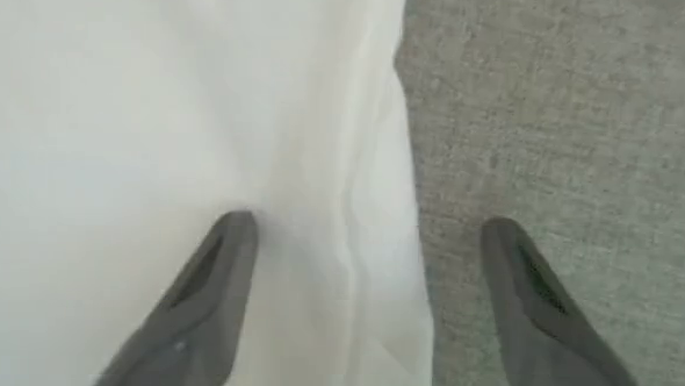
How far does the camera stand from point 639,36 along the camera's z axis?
0.303 ft

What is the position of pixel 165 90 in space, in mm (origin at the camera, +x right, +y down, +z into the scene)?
(-33, -19, 105)

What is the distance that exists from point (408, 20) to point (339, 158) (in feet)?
0.087

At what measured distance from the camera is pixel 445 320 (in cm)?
10.0

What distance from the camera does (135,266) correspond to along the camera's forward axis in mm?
109

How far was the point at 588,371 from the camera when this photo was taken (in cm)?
7.1

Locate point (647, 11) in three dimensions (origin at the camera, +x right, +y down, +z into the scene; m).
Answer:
(0.050, -0.030, 0.092)

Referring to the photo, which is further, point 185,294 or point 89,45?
point 89,45

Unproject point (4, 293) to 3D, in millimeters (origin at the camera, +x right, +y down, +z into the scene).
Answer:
(-65, 19, 110)

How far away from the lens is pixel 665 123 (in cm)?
9.2

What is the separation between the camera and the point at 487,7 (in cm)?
9.5

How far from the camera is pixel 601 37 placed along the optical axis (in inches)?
3.66

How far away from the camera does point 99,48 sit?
105 mm

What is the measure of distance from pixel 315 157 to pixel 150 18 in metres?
0.040

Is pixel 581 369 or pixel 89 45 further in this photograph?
pixel 89 45

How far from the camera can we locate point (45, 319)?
11.0 cm

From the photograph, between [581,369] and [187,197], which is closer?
[581,369]
